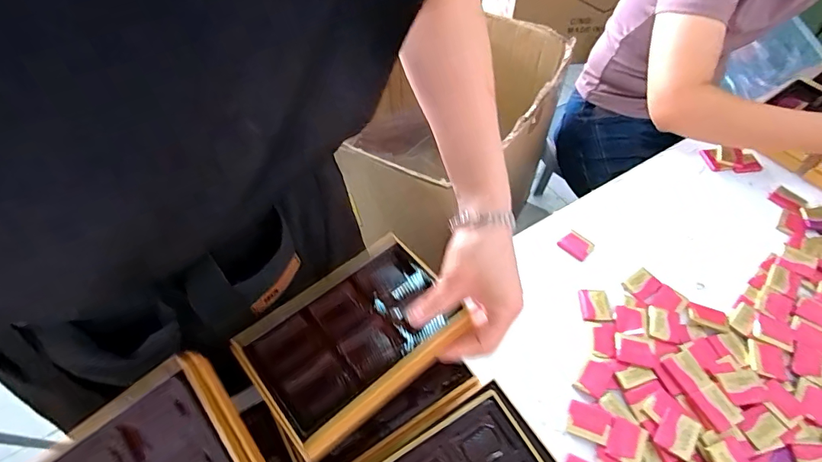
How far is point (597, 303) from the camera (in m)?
0.515
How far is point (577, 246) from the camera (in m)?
0.565
